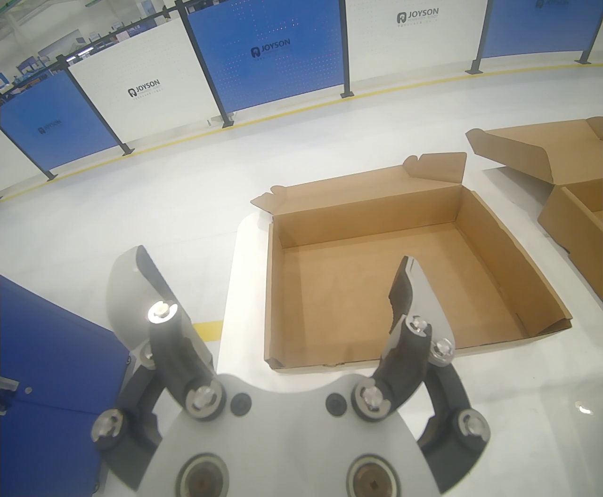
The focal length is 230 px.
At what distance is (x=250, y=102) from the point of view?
9.064ft

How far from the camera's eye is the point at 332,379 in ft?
0.893

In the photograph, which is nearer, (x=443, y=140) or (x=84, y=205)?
(x=443, y=140)

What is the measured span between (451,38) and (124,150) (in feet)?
14.107

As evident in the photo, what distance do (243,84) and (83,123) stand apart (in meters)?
2.181

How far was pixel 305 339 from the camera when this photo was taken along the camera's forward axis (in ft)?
1.004

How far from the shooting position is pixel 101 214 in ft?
7.229

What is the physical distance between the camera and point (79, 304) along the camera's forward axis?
1471 mm

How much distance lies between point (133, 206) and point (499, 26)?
14.155ft

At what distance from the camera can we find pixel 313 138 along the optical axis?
219.1cm

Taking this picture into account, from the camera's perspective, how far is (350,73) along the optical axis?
2539mm

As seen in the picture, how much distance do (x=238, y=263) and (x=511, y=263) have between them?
0.405 m

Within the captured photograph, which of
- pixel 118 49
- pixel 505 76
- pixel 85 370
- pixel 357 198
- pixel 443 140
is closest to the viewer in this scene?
pixel 357 198

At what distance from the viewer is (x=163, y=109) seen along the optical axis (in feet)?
8.993

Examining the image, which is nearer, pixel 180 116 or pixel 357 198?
pixel 357 198

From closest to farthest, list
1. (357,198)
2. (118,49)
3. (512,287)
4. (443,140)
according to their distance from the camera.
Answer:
(512,287) → (357,198) → (443,140) → (118,49)

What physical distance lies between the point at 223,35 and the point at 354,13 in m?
1.340

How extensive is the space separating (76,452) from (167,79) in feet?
10.800

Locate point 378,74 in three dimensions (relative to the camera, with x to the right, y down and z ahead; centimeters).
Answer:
(102.2, -204.8, 256.3)

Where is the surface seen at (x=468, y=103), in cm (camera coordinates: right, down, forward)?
(170.4, -140.4, 205.6)

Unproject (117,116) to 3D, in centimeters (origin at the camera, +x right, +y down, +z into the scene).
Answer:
(-224.3, -168.6, 272.8)

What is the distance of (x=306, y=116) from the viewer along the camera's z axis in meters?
2.596

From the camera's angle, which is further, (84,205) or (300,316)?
(84,205)
